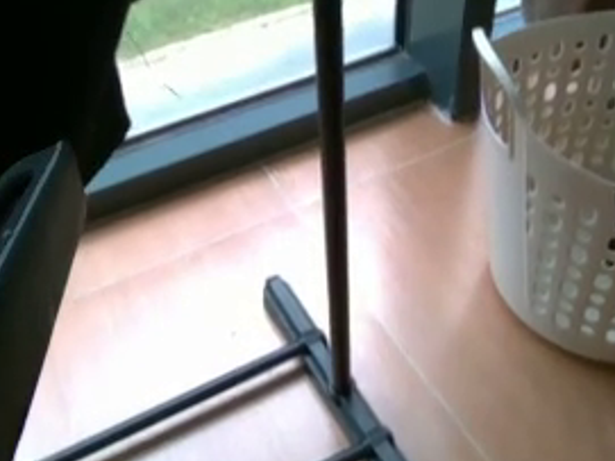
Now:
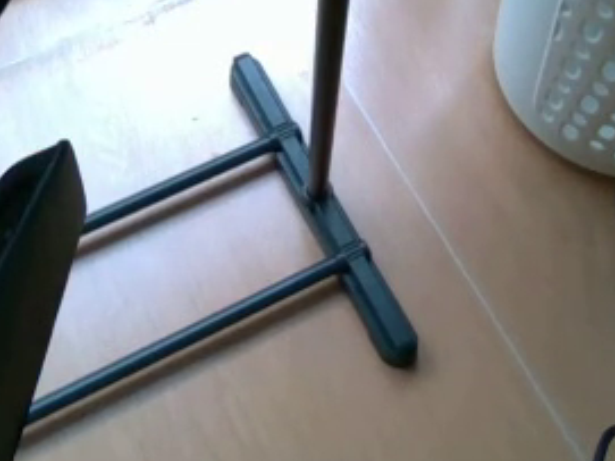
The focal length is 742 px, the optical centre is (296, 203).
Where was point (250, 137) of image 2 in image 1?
[281, 343]
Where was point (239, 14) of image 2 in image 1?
[270, 247]
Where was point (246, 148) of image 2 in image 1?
[277, 352]
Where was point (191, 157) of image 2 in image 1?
[230, 366]
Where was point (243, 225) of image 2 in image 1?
[278, 423]
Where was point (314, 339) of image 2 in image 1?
out of view
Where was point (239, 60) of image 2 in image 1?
[270, 281]
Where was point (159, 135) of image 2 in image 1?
[202, 348]
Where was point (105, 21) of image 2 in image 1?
[158, 259]
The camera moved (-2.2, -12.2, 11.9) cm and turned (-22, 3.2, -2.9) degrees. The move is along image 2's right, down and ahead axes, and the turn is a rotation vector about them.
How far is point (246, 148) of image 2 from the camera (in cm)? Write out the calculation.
In image 1: (277, 352)
Lens distortion: small
With the camera's turn undone = (277, 352) rotated by (22, -3.2, 2.9) degrees = (235, 61)
Parallax in y = 61 - 148 = -87 px
Pixels from centre = 61 - 203 = -142 px
Depth = (focal length * move down - pixels from centre * move ahead) / parallax = (742 * (-12.2) - (-142) * 11.9) / (-87) = (-9052.4 - (-1689.8)) / (-87) = -7362.6 / (-87) = 84.6 cm
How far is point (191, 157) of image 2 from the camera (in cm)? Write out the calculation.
In image 1: (230, 366)
Lens distortion: small
With the camera's turn undone = (230, 366) rotated by (22, -3.2, 2.9) degrees = (187, 73)
Parallax in y = 73 - 157 = -84 px
Pixels from centre = 73 - 203 = -130 px
Depth = (focal length * move down - pixels from centre * move ahead) / parallax = (742 * (-12.2) - (-130) * 11.9) / (-84) = (-9052.4 - (-1547)) / (-84) = -7505.4 / (-84) = 89.3 cm
